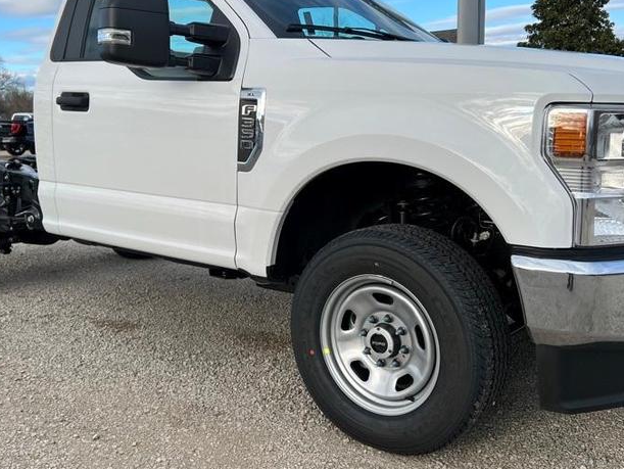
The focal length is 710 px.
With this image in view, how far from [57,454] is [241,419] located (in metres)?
0.78

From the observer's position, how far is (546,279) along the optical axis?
2364mm

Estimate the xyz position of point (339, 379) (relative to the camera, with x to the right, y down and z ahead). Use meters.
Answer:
(0.11, 0.60, 2.94)

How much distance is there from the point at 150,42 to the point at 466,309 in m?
1.65

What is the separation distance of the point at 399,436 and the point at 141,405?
1268 mm

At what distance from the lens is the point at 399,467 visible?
9.10 ft

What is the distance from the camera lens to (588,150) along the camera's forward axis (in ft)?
7.58

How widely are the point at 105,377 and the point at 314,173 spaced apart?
64.5 inches

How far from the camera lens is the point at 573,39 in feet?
85.8

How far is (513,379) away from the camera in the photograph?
365 cm

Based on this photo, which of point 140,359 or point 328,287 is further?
point 140,359

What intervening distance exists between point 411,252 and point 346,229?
866 millimetres

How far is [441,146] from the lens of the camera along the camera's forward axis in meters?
2.55

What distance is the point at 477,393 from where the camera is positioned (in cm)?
256

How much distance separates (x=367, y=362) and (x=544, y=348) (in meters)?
0.73

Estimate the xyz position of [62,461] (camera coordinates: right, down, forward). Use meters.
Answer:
(-0.97, 0.88, 2.80)

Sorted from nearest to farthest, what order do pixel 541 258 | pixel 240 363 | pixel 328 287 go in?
pixel 541 258
pixel 328 287
pixel 240 363

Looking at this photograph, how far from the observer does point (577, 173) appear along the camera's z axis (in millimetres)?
2333

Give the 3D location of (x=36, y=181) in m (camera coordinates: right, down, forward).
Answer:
(-1.81, -0.35, 4.65)

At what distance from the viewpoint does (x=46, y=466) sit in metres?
2.76

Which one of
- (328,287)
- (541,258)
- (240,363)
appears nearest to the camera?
(541,258)

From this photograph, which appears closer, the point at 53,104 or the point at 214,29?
the point at 214,29

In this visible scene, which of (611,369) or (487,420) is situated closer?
(611,369)
